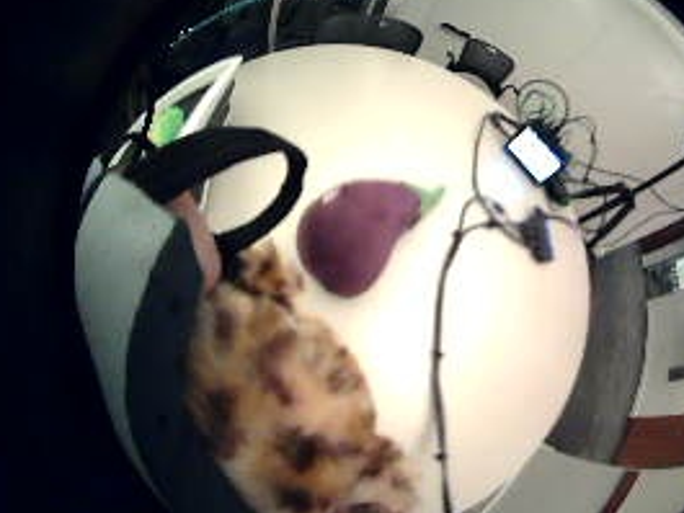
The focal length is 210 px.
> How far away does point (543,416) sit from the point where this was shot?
14.7 cm.
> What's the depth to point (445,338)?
19.8 cm.
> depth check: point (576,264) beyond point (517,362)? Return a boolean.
True
